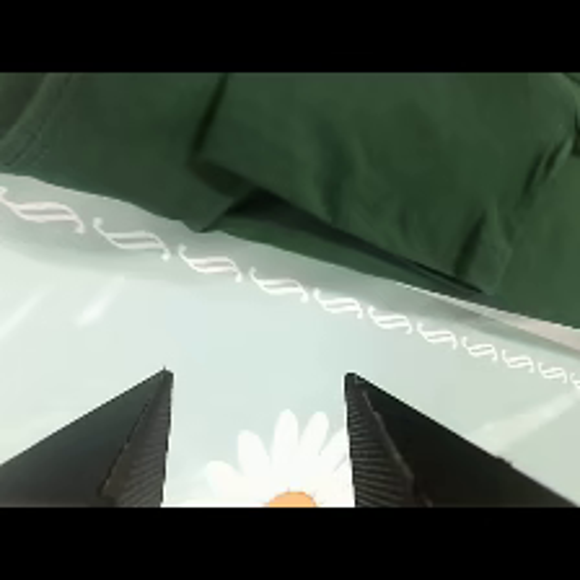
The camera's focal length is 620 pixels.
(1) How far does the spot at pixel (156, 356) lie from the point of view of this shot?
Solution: 25.7 cm.
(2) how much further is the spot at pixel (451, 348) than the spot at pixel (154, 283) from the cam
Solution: 8.6 cm.
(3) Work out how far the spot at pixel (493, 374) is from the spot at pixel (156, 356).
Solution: 20.2 cm.
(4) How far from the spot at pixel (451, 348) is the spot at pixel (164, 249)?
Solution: 17.2 cm.
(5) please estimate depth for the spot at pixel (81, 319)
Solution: 24.0 cm.
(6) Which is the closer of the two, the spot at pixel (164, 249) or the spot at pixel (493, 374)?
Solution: The spot at pixel (164, 249).
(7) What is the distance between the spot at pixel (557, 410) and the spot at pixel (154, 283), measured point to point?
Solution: 27.9 cm.
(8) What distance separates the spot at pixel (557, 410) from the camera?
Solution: 39.2 cm.
